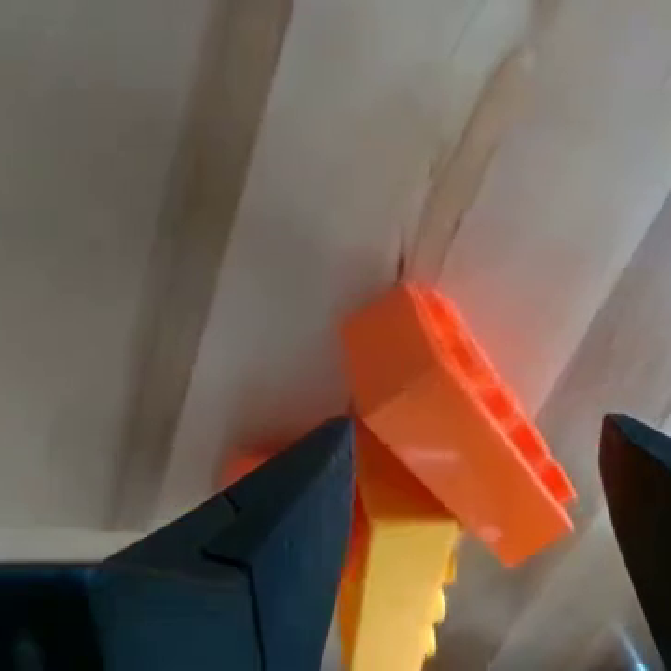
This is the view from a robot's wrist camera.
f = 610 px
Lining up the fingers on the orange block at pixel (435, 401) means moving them 1 centimeter to the left and 1 centimeter up.
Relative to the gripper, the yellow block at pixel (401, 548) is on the left.
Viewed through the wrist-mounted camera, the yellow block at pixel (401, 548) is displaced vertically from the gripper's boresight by 3 centimeters down.
